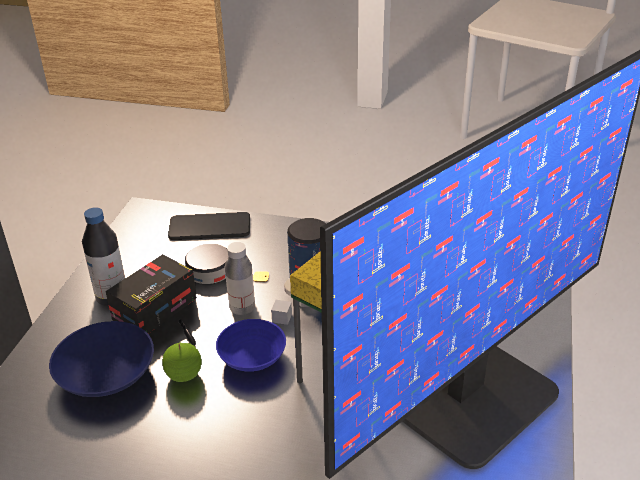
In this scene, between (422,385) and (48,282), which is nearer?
(422,385)

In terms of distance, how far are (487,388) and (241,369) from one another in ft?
1.227

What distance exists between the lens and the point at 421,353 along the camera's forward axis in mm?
998

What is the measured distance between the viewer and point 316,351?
1285 mm

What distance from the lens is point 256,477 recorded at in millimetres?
1091

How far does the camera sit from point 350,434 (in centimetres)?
96.1

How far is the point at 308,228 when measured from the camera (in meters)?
1.371

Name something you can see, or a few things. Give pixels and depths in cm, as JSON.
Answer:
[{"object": "monitor", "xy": [467, 276], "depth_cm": 99.4}, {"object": "box", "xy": [152, 293], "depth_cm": 130.8}]

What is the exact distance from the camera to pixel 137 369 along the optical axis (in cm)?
124.8

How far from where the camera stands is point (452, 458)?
3.629ft

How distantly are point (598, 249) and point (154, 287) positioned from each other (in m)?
0.722

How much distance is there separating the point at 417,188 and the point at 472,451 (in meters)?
0.459

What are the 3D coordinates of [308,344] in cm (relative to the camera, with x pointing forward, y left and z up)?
(129.8, 1.9, -17.0)

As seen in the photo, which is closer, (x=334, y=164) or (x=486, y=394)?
(x=486, y=394)

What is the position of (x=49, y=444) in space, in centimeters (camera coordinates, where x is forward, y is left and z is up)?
(114.2, 38.8, -29.3)

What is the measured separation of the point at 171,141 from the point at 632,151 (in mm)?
1805

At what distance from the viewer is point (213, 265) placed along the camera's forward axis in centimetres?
141.4

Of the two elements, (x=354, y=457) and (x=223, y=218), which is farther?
(x=223, y=218)
